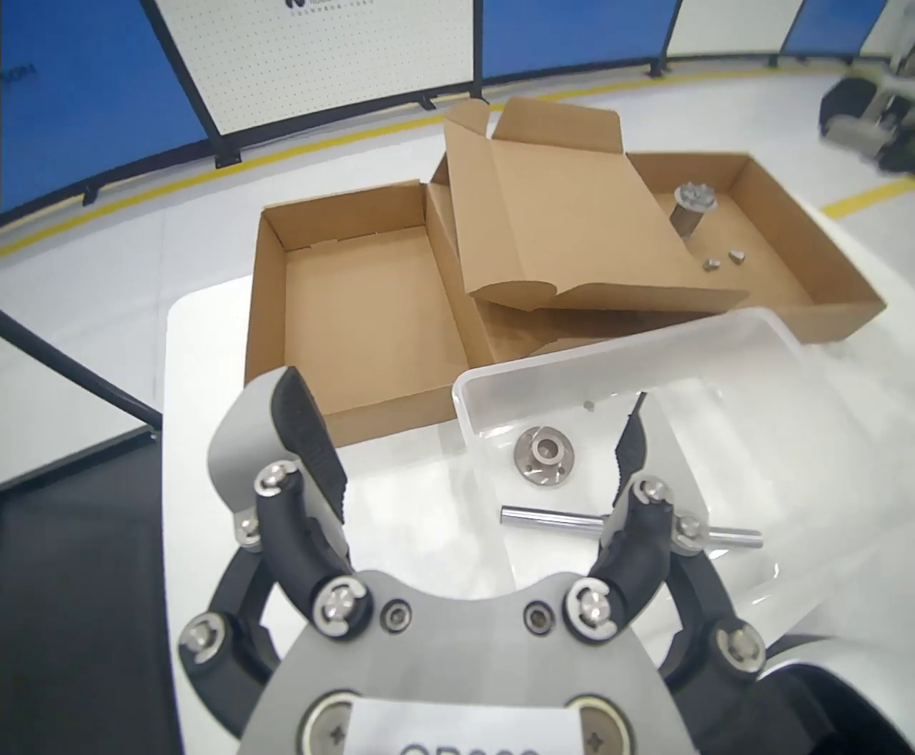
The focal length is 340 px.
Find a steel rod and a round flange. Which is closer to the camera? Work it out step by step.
Steel rod: pixel (562, 520), depth ≈ 28.9 cm
Round flange: pixel (545, 454), depth ≈ 32.4 cm
Depths: 28.9 < 32.4
Answer: steel rod
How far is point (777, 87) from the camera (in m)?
2.04
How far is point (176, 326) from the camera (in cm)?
42.6
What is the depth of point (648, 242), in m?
0.36
